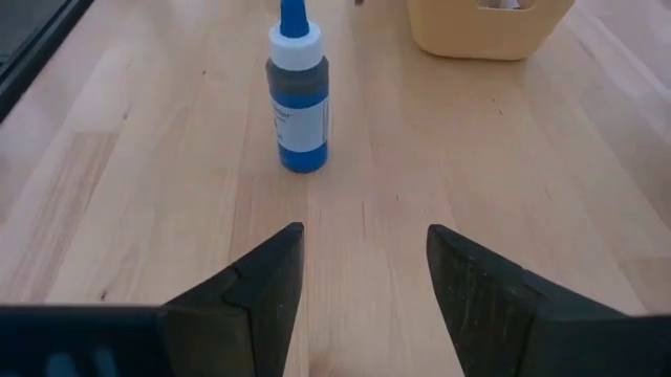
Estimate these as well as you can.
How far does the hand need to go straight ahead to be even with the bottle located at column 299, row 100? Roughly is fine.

10 cm ahead.

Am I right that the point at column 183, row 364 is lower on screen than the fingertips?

Yes.

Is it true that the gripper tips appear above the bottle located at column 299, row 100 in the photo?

No.

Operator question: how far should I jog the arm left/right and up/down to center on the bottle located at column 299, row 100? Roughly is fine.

Move 3 cm to the left and 3 cm up.

